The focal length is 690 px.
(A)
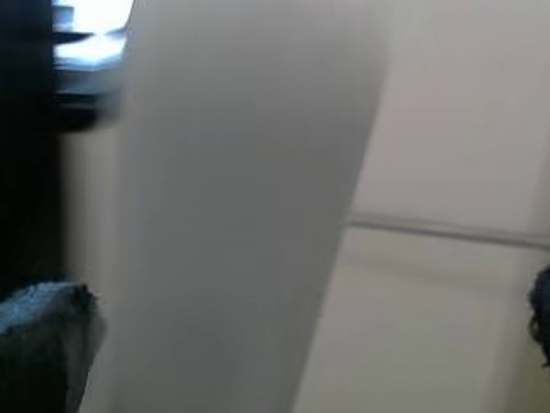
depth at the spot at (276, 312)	3.6 in
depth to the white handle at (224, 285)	3.5 in
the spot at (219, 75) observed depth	3.0 in
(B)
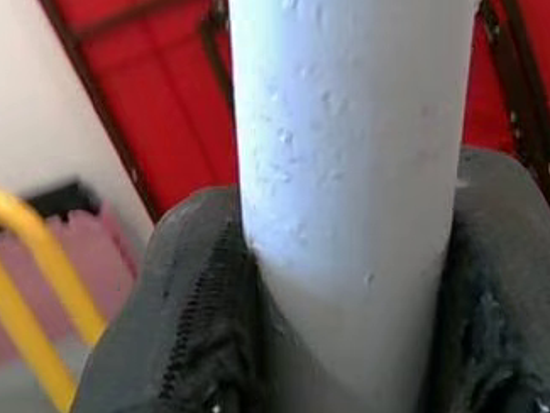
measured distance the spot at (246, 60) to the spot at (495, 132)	37.6 in
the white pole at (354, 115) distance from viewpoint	2.4 in
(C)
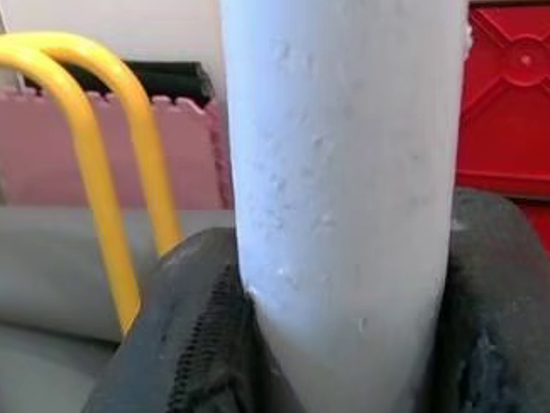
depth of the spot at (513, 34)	34.5 in
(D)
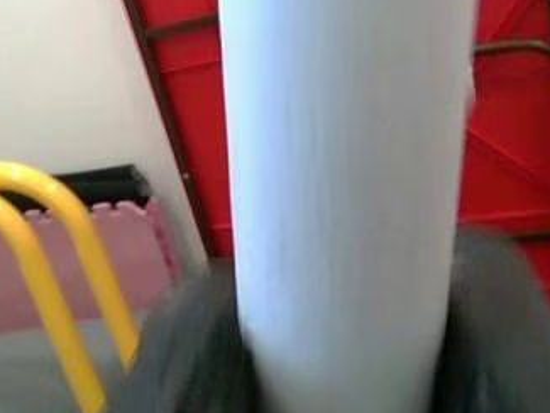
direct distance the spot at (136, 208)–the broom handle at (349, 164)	44.8 in
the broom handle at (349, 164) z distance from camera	2.4 in
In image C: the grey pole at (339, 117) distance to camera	2.4 in
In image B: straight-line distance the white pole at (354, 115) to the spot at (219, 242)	0.8 in
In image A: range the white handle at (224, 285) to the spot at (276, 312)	0.3 in
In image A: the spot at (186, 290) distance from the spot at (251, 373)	0.6 in
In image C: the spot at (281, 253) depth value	2.6 in
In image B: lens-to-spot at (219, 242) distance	2.8 in
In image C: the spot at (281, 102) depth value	2.4 in
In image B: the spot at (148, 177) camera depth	42.5 in
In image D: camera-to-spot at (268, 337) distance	2.8 in
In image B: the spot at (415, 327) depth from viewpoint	2.9 in
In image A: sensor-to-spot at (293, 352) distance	3.9 in
